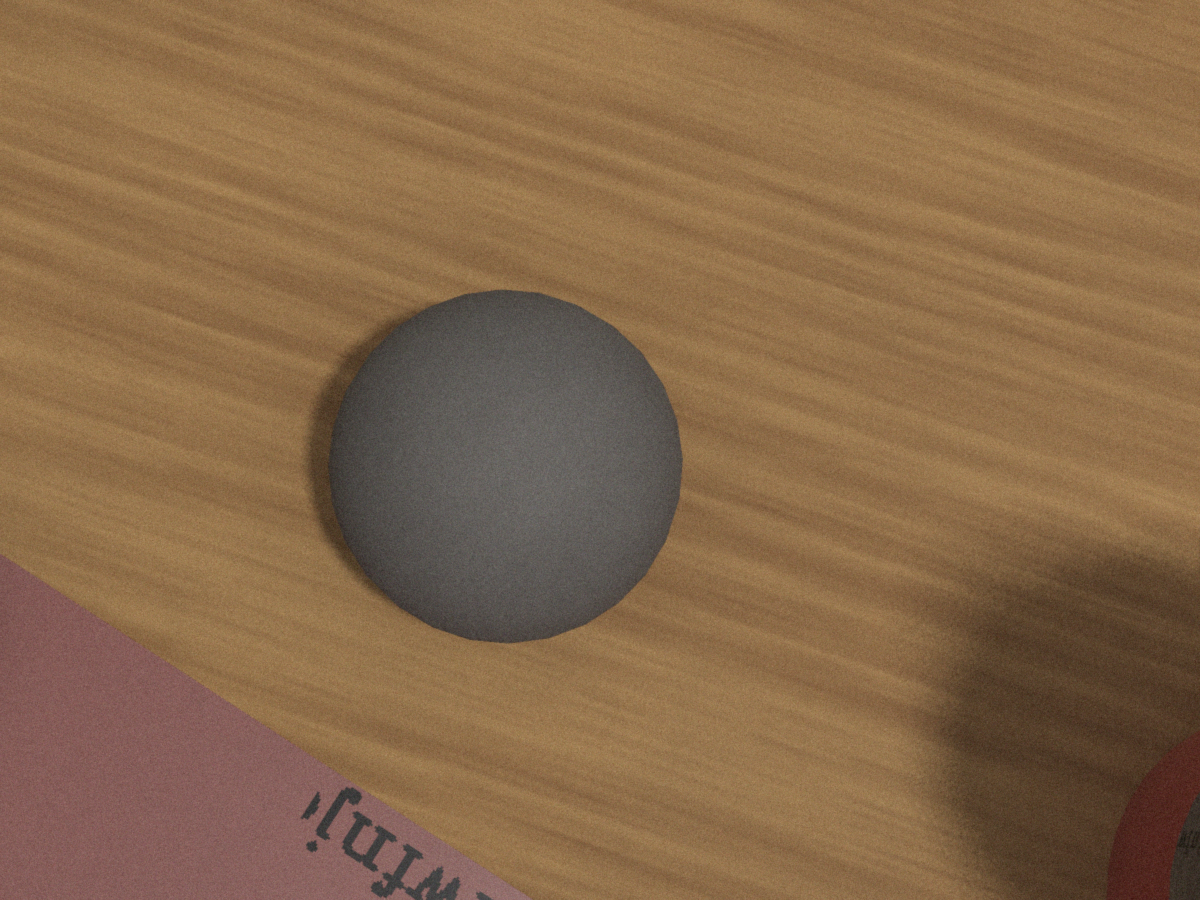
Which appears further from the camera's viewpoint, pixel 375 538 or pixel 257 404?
pixel 257 404

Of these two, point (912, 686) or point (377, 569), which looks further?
point (912, 686)

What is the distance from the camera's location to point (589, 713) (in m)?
0.37

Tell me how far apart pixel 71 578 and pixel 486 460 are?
0.11m

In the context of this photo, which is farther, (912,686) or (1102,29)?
(1102,29)

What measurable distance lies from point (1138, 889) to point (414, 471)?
0.16 meters

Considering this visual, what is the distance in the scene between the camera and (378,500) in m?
0.32

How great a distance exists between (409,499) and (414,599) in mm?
22

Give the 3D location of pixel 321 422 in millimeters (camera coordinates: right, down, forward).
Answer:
(-58, -6, 378)

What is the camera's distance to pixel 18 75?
0.39 meters

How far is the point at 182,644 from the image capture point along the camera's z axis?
0.37 metres

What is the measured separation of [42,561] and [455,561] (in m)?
0.11

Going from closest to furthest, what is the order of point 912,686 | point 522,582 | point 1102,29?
point 522,582
point 912,686
point 1102,29

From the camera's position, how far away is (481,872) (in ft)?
1.18

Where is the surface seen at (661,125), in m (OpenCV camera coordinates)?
(0.013, -0.070, 0.390)

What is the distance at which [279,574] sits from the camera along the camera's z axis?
0.37 metres

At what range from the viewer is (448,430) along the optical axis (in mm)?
311

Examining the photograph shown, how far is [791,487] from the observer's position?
1.233 ft

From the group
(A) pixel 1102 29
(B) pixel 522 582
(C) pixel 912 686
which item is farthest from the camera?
(A) pixel 1102 29

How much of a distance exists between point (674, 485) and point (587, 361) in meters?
0.03

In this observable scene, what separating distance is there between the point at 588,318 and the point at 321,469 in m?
0.08

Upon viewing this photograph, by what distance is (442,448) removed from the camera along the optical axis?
0.31 meters

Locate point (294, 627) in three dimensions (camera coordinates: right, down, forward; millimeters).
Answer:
(-63, 36, 370)
